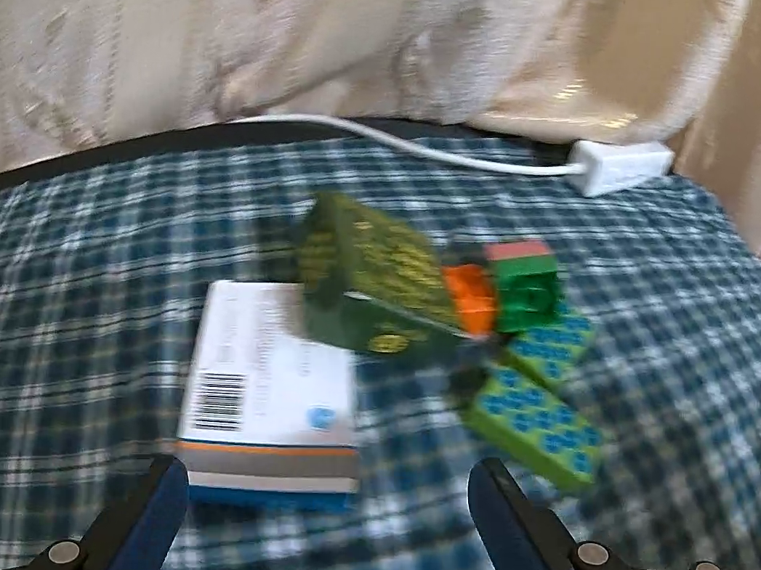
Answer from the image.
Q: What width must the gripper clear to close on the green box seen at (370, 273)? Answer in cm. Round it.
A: Around 7 centimetres
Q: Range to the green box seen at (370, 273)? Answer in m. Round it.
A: Around 0.17 metres
